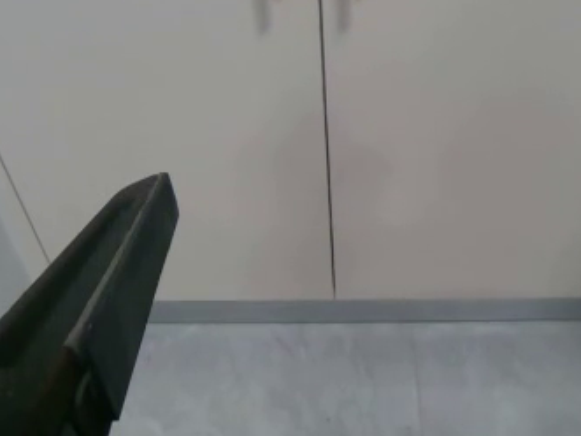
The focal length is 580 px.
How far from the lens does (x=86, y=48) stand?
2.098 feet

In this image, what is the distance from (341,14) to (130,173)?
33.3 cm

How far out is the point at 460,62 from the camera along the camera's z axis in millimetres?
615

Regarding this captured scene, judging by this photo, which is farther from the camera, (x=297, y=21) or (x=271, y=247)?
(x=271, y=247)

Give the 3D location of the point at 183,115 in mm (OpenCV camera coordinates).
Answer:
(-123, -121, 685)

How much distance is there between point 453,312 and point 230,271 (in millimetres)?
376

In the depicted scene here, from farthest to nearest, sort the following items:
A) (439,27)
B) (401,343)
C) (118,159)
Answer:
(401,343)
(118,159)
(439,27)

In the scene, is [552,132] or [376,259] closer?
[552,132]

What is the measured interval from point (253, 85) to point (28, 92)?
25.6cm

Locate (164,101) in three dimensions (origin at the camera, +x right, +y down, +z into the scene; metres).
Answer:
(-0.143, -0.135, 0.674)

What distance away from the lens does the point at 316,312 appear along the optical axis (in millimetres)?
953

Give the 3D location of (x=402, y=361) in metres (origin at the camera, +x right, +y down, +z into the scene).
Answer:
(0.182, 0.229, 0.909)

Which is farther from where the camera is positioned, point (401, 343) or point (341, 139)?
point (401, 343)

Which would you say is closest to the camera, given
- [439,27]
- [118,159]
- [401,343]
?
[439,27]

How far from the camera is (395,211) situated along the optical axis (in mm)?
759

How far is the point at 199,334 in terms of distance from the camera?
97.3cm

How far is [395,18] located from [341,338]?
53.9cm

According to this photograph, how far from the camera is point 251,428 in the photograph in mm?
859

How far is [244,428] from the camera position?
86.0cm

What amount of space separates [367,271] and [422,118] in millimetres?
263

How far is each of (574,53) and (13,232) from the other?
749 millimetres

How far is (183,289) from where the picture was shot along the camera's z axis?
0.876 metres

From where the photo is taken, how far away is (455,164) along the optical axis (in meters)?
0.703
